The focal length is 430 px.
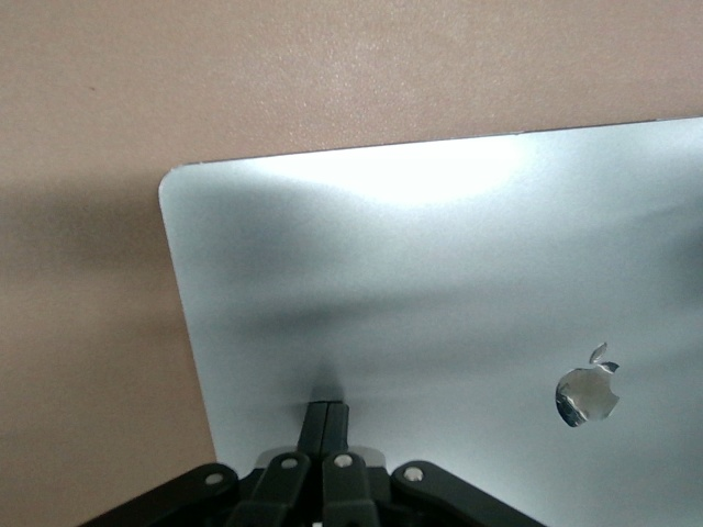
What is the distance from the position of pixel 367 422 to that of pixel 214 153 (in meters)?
0.115

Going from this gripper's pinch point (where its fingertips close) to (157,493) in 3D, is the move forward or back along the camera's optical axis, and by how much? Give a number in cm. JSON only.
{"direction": "back", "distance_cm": 6.1}

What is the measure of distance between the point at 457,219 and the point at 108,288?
0.403 feet

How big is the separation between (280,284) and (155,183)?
0.170 ft

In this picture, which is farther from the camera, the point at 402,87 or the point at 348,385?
the point at 348,385

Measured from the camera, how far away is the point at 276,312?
149 mm

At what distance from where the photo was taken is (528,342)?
0.567 ft

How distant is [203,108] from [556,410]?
7.24 inches

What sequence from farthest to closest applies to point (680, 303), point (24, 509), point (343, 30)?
point (680, 303) → point (24, 509) → point (343, 30)

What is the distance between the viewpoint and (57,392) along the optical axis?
0.486ft

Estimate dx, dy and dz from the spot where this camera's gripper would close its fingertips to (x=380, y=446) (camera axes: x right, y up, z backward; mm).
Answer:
(21, -10, -9)

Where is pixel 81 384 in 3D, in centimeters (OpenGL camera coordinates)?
(-9.6, -4.1, -14.9)

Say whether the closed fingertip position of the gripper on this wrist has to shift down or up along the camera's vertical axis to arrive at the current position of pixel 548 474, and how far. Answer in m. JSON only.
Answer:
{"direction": "down", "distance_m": 0.033}

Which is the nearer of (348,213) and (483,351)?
(348,213)

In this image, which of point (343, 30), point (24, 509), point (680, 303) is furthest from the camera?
point (680, 303)

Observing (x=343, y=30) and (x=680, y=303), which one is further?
(x=680, y=303)

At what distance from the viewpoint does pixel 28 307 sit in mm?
139

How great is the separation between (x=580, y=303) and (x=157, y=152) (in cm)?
16.8

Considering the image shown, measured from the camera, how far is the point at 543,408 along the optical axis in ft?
0.603

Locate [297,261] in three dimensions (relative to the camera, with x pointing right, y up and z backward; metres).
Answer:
(-0.020, 0.002, -0.146)

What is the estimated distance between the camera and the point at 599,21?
150 millimetres

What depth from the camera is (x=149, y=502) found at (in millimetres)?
100

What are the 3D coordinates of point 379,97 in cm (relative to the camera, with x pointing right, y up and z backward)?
(0.8, 5.7, -14.2)

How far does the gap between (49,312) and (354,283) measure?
10.2cm

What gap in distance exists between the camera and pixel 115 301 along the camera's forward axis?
0.144 metres

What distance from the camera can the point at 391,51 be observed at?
0.455 feet

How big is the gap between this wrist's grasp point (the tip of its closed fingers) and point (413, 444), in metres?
0.038
